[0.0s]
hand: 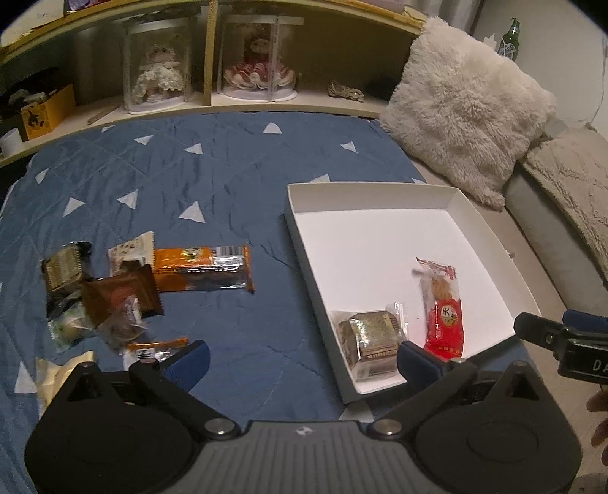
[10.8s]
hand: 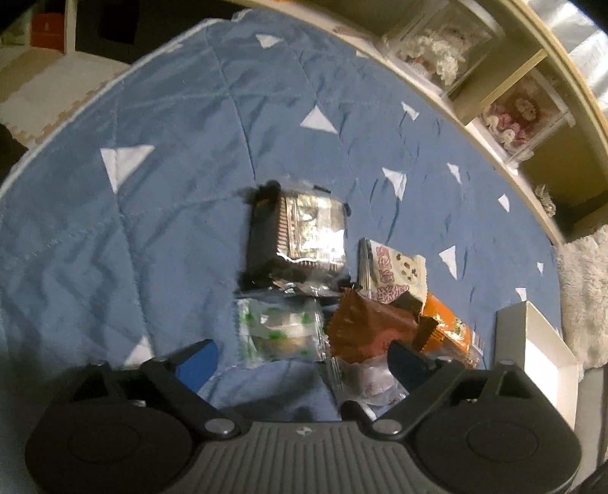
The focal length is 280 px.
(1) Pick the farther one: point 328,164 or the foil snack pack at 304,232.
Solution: point 328,164
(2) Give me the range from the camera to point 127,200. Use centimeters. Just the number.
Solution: 15.0
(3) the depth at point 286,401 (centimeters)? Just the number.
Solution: 17.2
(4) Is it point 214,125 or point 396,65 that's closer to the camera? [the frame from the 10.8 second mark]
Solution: point 214,125
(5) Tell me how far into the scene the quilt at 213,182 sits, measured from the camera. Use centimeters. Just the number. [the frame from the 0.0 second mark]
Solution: 39.5
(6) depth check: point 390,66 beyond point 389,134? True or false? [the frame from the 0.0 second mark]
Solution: true
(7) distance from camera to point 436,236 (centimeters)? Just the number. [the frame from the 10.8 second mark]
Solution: 28.6
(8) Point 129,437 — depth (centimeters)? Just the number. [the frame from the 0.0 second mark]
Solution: 4.9
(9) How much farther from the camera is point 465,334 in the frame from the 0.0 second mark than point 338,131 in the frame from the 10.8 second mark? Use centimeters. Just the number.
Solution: 6.8
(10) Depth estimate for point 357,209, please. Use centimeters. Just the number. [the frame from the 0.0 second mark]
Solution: 42.6
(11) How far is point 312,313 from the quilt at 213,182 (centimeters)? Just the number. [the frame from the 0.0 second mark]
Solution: 24.6
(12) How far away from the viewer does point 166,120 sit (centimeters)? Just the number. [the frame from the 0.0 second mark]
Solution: 46.3
